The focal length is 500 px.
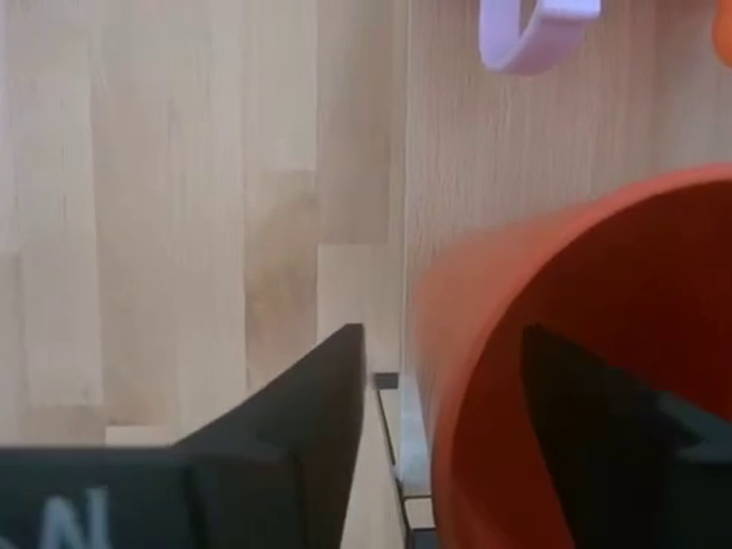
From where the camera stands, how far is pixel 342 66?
317 millimetres

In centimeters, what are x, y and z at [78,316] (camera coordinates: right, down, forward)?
(-18.3, 2.7, 32.2)

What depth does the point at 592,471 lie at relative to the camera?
74mm

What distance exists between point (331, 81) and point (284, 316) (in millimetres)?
156

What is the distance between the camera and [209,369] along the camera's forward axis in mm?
331

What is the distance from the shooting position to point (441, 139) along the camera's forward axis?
179 millimetres

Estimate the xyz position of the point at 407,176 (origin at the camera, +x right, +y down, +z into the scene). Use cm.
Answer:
(1.6, -3.6, 18.0)

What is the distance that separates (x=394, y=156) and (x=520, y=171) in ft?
0.50

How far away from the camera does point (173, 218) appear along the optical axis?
320mm

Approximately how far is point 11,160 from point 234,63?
0.15m

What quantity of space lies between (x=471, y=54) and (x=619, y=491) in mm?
154

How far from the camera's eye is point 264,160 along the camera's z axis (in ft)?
1.05

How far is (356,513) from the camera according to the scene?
13.74 inches

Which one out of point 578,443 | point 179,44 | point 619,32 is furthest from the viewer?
point 179,44

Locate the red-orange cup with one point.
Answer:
(633, 275)

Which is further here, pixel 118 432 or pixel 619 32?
pixel 118 432

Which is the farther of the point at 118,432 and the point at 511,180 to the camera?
the point at 118,432

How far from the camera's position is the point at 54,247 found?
0.32 m
